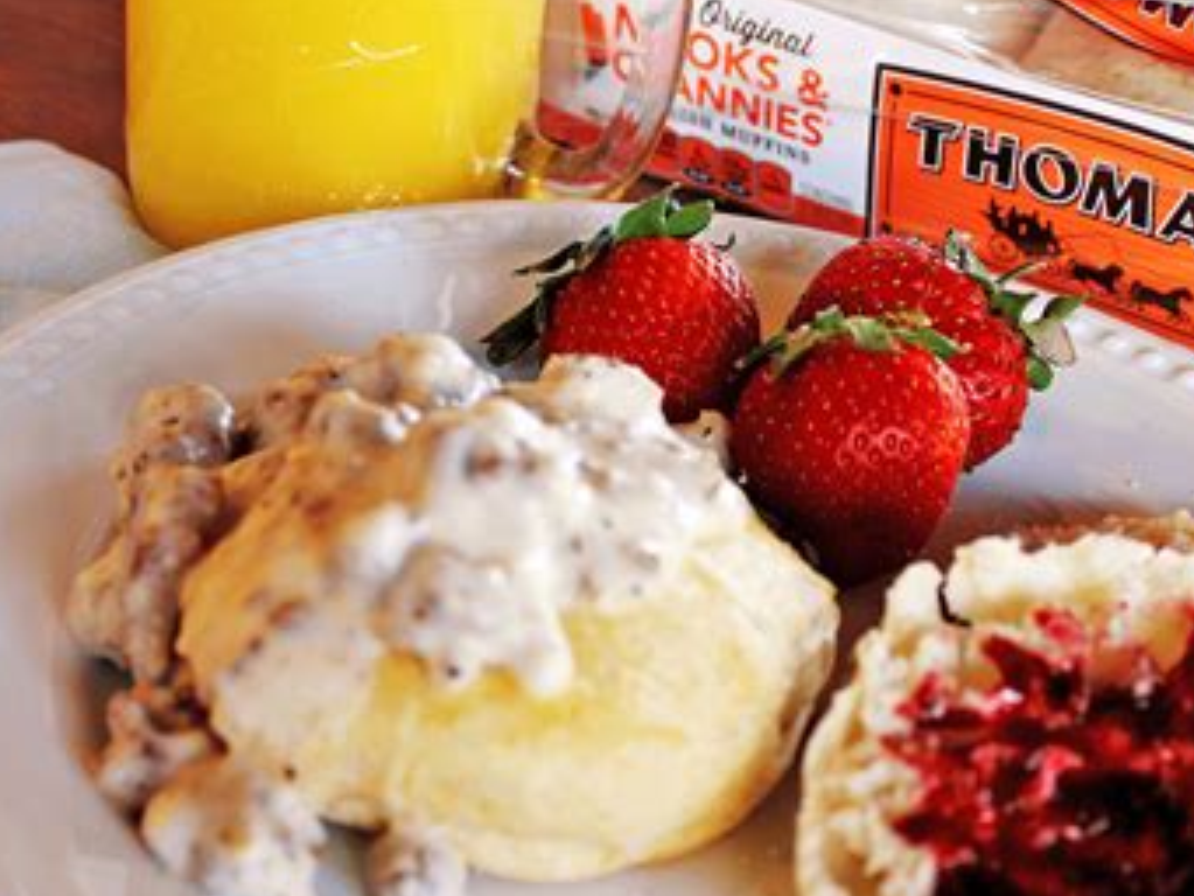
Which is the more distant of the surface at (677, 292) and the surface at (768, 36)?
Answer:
the surface at (768, 36)
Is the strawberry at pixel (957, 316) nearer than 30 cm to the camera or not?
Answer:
no
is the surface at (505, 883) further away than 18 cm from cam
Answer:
yes
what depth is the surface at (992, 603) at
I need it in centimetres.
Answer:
about 40.4 cm
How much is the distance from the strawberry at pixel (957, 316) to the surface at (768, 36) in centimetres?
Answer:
about 9.4 cm
